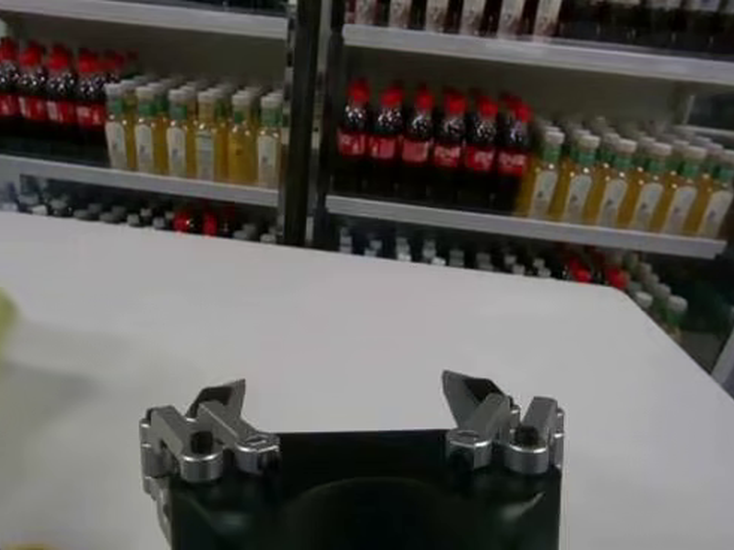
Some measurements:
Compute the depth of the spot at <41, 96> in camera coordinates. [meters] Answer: The camera is 1.099 meters from the spot at <41, 96>.
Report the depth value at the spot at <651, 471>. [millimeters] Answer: Roughly 367 millimeters from the viewpoint.
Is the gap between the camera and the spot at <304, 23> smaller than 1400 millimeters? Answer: yes
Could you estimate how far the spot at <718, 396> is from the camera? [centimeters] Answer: Close to 46.5 centimeters.
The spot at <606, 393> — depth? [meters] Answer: It's about 0.447 meters away.
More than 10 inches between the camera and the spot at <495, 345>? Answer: yes
